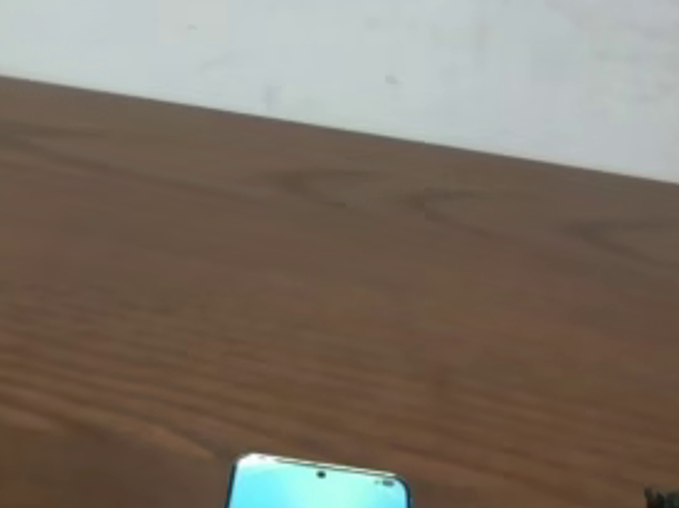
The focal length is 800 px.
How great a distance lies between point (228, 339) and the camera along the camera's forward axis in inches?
15.06

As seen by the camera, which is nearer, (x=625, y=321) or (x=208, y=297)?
(x=208, y=297)

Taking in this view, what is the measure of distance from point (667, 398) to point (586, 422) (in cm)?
5.5

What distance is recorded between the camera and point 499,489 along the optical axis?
1.092 ft

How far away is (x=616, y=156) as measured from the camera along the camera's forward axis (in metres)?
0.63

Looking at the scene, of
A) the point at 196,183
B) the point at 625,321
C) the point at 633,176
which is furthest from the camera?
the point at 633,176

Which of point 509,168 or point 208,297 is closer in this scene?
point 208,297

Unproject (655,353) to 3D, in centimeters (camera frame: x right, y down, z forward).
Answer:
(16.4, 5.2, 43.5)

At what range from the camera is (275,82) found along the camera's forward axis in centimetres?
59.9

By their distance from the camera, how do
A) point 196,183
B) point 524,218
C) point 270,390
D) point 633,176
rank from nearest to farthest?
1. point 270,390
2. point 196,183
3. point 524,218
4. point 633,176

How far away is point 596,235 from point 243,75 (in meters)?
0.27

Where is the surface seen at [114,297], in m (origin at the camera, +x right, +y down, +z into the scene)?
(-0.112, 0.022, 0.393)

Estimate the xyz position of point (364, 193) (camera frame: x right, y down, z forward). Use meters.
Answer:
(0.015, -0.040, 0.533)

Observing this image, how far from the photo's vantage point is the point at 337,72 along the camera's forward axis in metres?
0.59

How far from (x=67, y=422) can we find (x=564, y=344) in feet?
0.83

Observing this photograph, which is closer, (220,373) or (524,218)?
(220,373)

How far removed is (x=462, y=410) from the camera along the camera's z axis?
36.9cm

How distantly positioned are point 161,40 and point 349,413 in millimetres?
349

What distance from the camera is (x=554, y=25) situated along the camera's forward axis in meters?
0.58

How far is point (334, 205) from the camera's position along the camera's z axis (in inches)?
20.17

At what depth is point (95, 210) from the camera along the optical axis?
1.499 ft

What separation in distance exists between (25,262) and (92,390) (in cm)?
10.4

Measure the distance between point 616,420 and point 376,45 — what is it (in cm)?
32.1
